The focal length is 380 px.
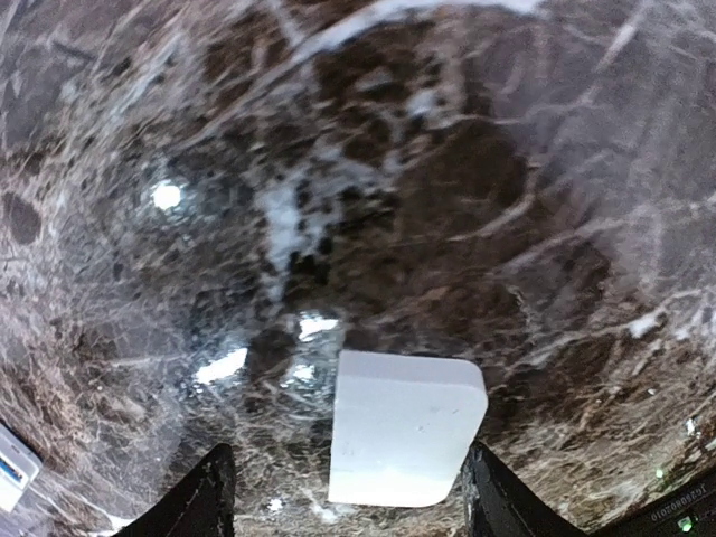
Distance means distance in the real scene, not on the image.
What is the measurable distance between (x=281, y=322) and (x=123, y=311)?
0.044m

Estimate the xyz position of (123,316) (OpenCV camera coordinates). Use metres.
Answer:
(-0.059, 0.012, 0.090)

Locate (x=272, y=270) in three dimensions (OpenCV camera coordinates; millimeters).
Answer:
(-16, 0, 80)

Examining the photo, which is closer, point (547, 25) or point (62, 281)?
point (547, 25)

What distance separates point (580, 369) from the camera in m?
0.087

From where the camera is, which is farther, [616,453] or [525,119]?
[616,453]

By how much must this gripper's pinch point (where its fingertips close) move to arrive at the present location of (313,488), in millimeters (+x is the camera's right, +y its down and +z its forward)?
(-12, 23, 22)

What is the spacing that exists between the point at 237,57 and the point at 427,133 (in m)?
0.038

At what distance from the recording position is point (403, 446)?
0.291ft

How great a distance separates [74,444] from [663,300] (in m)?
0.217

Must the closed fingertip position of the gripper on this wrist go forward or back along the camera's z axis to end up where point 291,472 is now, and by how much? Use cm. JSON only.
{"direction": "forward", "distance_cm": 1.9}

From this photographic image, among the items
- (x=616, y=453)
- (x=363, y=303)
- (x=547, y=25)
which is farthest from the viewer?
(x=616, y=453)

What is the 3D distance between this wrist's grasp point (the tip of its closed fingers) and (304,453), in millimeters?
19

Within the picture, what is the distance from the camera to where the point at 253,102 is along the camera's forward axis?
0.215 feet

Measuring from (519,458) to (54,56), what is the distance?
0.170 m

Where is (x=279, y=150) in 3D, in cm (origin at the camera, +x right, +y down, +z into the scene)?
(-1.3, -2.2, 6.9)

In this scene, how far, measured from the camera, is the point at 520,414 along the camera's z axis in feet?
0.311

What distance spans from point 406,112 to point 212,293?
0.188 ft

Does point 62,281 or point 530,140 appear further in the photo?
point 62,281

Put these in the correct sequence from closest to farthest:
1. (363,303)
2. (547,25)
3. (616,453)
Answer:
1. (547,25)
2. (363,303)
3. (616,453)

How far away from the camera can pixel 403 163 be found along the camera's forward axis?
6.9 centimetres

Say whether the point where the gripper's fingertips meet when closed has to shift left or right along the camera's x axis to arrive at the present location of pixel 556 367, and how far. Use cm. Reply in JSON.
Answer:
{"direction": "right", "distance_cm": 5.4}

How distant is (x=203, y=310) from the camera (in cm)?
8.6

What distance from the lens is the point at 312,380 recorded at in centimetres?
9.3

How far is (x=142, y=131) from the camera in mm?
69

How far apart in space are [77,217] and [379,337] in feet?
0.261

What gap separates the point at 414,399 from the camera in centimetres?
8.2
